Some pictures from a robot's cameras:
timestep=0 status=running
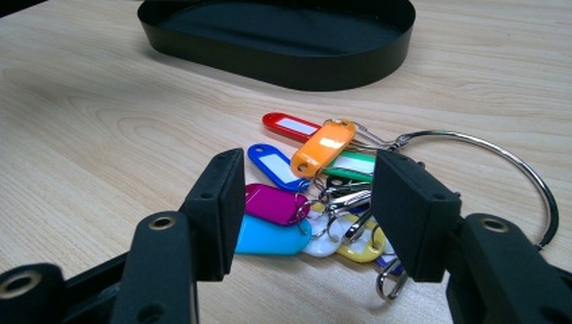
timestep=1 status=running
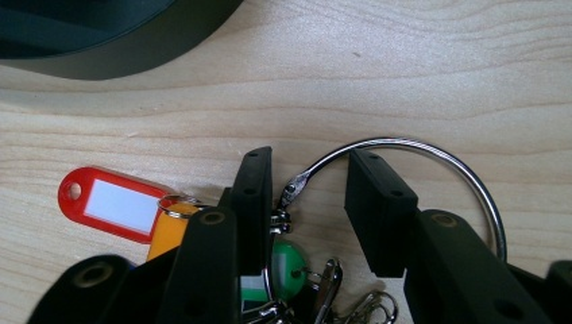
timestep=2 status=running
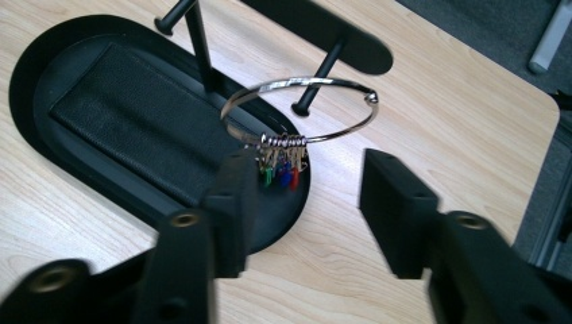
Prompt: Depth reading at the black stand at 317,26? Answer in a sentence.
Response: I'd estimate 13.7 centimetres.

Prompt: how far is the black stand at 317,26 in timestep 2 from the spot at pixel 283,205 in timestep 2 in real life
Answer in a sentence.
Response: My estimate is 19.5 centimetres.

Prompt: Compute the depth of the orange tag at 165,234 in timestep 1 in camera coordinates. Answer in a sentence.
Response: I'd estimate 8.9 centimetres.

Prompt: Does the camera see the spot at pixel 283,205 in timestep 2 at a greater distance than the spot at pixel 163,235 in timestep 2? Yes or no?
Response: Yes

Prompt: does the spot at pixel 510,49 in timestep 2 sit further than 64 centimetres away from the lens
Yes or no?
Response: Yes

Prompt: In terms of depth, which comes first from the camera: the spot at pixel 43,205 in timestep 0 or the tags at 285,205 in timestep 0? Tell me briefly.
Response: The tags at 285,205 in timestep 0, it seems.

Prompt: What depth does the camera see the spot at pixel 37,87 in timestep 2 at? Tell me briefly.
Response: Close to 28.9 centimetres.

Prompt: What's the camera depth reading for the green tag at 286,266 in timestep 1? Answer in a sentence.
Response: That's 10.7 centimetres.

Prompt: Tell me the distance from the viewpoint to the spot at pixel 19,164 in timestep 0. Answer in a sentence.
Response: The spot at pixel 19,164 in timestep 0 sits about 20.6 centimetres away.

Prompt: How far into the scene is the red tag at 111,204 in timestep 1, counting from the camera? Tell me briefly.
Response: 11.0 centimetres.

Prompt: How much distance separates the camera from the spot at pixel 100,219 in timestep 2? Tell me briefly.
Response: Depth: 27.6 centimetres.

